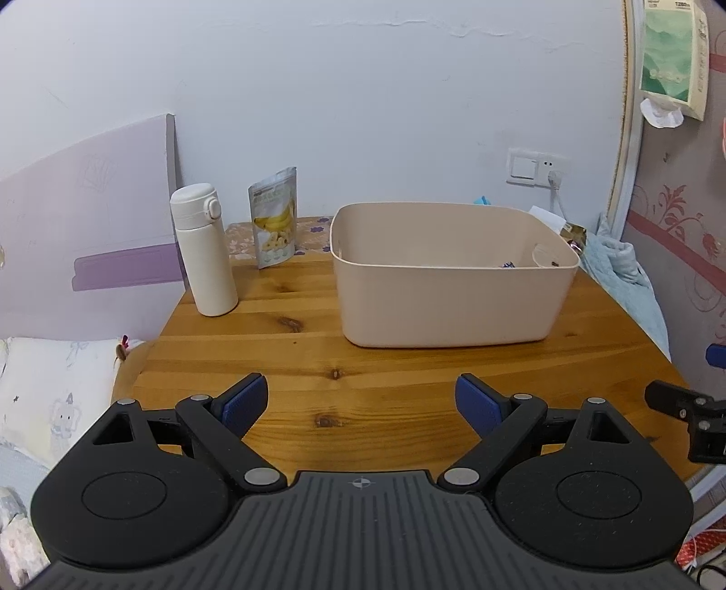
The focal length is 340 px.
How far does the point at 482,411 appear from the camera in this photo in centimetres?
11.2

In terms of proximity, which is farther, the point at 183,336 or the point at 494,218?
the point at 494,218

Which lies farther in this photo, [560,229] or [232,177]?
[232,177]

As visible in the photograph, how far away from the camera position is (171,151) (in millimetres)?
618

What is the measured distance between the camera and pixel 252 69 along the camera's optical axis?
1.879 feet

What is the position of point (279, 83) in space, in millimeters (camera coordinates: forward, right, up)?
(601, -179, 455)

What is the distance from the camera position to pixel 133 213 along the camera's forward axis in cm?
62.5

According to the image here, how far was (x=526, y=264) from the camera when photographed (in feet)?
1.594

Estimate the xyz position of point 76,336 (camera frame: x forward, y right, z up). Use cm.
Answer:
(71.8, -83.9, -11.2)

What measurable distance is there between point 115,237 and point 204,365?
0.530 meters

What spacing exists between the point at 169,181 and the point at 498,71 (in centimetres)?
78.4

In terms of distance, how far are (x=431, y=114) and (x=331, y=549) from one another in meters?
0.785

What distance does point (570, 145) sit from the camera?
0.714 metres

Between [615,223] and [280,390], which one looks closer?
[280,390]

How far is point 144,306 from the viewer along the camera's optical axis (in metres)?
0.709

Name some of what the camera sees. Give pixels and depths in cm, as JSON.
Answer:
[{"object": "lilac board", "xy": [91, 226], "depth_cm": 61.8}, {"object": "white flask", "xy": [204, 250], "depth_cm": 39.7}, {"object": "banana snack pouch", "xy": [273, 218], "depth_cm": 54.1}, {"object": "beige plastic bin", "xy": [448, 296], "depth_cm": 33.5}, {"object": "round wooden table", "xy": [295, 358], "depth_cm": 38.7}]

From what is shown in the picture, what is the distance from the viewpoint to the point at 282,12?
507 millimetres

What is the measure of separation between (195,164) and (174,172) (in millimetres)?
54
